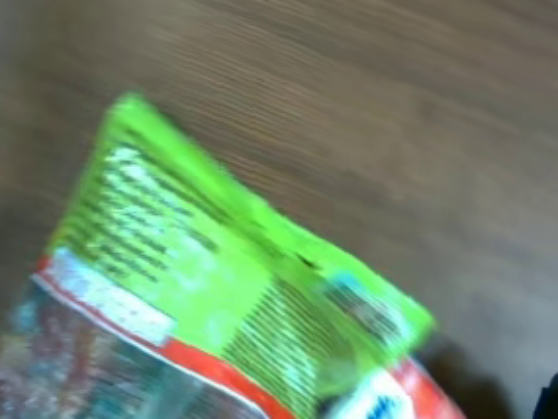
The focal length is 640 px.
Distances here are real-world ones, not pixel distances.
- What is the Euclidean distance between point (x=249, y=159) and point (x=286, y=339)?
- 0.078 metres
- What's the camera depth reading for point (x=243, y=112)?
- 0.257 metres
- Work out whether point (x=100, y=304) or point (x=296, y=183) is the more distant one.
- Point (x=296, y=183)
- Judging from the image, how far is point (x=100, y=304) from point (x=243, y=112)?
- 0.095 metres
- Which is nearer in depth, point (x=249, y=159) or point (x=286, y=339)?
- Point (x=286, y=339)
